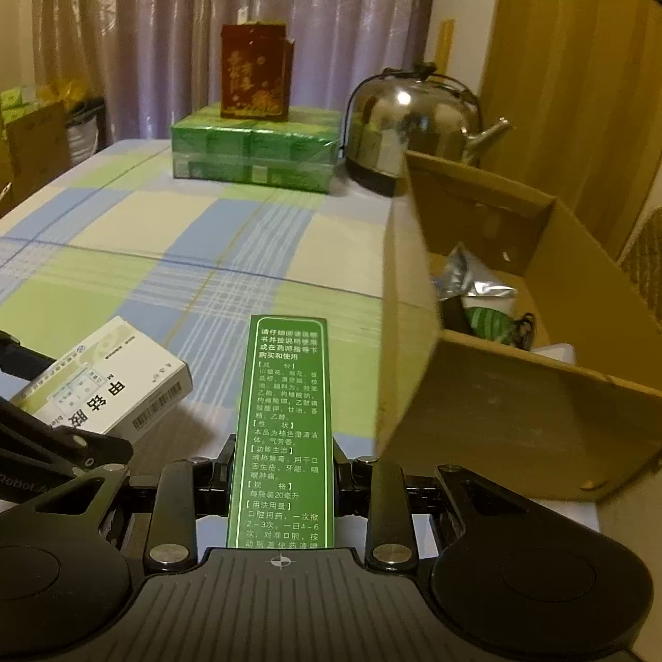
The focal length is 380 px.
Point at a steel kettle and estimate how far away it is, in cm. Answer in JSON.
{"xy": [414, 122], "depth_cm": 49.8}
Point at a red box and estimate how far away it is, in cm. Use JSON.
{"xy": [252, 71], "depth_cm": 47.0}
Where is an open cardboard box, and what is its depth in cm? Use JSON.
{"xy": [536, 387], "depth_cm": 15.3}
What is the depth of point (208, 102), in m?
1.305
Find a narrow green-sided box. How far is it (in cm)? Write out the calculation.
Location: (283, 433)
Edge pixels: (237, 432), (332, 432)
Size in the image = 332 - 237 = 95 px
True size ≈ 2.6 cm
Distance = focal length * true size / size in the image = 380 * 2.6 / 95 = 10.4 cm
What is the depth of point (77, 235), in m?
0.439
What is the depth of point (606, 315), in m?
0.252
